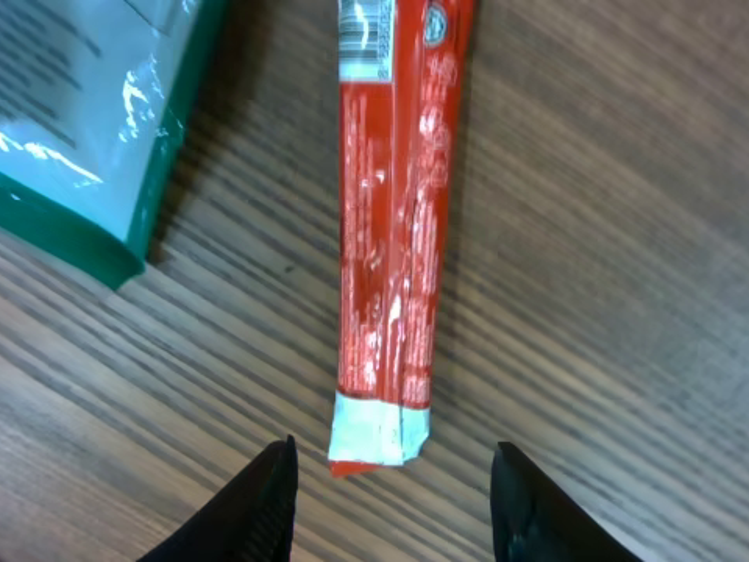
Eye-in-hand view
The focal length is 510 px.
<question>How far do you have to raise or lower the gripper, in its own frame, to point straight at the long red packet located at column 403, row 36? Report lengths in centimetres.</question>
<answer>It's 7.4 cm up.</answer>
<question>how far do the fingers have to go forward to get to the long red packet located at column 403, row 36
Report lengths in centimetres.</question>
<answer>4.7 cm from the fingertips.</answer>
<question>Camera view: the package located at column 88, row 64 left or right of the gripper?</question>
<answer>From what I can see, left.</answer>
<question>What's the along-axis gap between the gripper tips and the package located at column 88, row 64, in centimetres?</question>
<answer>Approximately 6.4 cm.</answer>
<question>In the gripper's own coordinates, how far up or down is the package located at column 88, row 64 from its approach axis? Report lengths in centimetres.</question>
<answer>You'd move 6.8 cm up.</answer>
